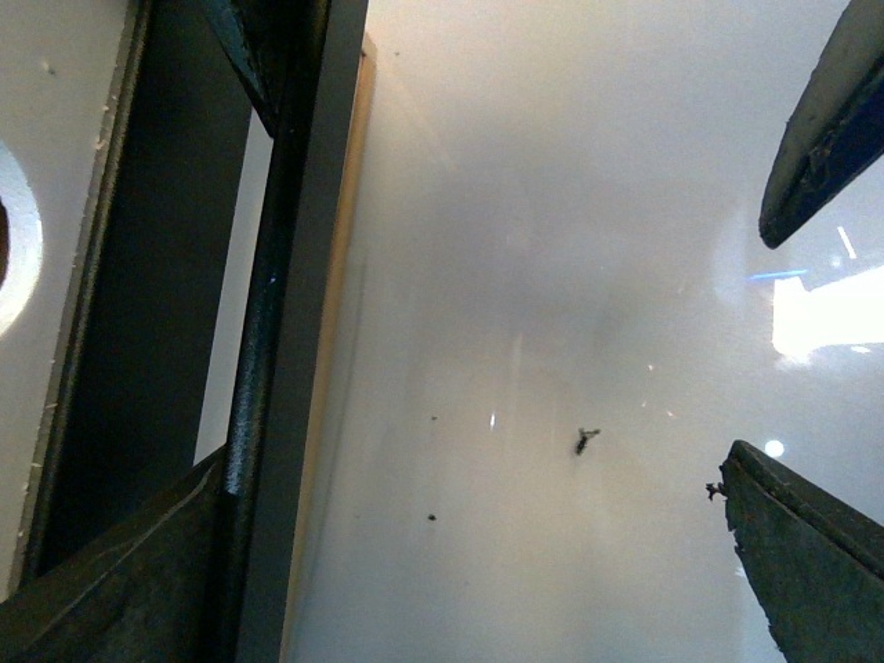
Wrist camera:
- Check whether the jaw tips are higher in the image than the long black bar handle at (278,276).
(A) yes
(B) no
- (B)
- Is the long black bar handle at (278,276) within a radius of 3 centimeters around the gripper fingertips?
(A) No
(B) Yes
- (A)
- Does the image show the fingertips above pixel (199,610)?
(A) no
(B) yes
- (B)
